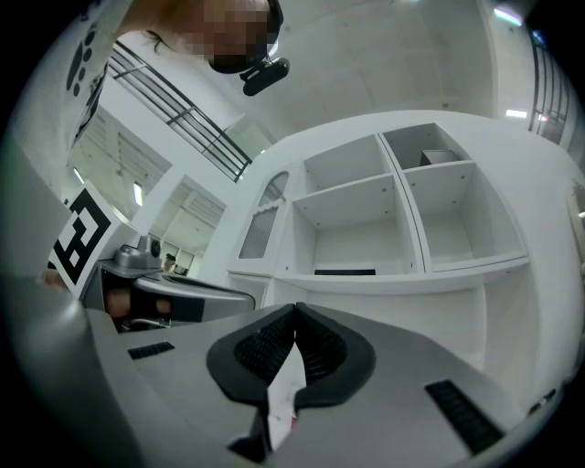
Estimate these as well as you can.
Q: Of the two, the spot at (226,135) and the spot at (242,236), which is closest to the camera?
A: the spot at (242,236)
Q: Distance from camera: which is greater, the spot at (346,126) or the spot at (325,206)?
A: the spot at (346,126)
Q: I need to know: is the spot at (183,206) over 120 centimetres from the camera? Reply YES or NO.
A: YES
